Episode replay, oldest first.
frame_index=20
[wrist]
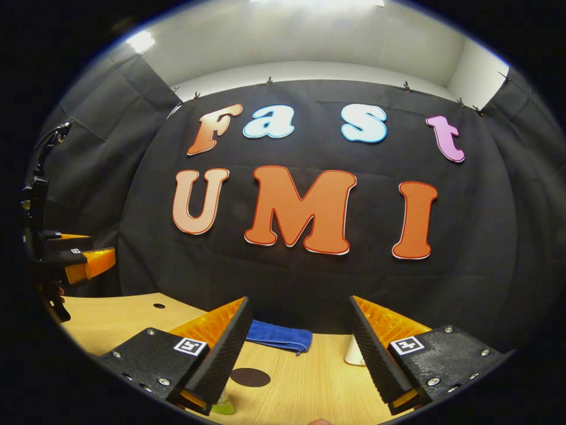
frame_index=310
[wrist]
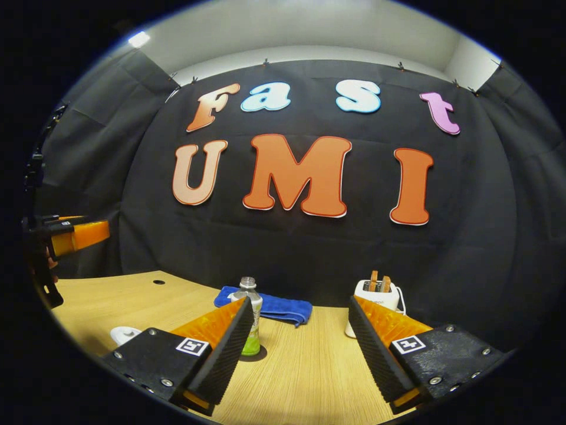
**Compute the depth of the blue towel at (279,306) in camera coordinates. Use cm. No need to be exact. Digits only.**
51

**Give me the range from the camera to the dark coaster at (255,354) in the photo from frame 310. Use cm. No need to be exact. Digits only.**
29

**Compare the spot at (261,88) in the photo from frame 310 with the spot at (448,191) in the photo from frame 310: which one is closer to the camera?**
spot at (448,191) in the photo from frame 310

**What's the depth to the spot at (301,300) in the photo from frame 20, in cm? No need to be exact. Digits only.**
54

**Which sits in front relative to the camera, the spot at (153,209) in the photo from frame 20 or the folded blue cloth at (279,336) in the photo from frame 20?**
folded blue cloth at (279,336) in the photo from frame 20

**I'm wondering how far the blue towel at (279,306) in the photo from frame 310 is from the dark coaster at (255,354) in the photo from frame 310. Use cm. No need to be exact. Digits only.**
22

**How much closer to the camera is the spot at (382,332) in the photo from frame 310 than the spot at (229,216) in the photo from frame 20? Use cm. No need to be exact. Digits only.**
56

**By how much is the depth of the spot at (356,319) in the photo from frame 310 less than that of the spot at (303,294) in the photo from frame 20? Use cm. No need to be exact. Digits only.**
43

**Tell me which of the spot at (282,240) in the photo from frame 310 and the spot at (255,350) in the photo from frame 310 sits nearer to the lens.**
spot at (255,350) in the photo from frame 310

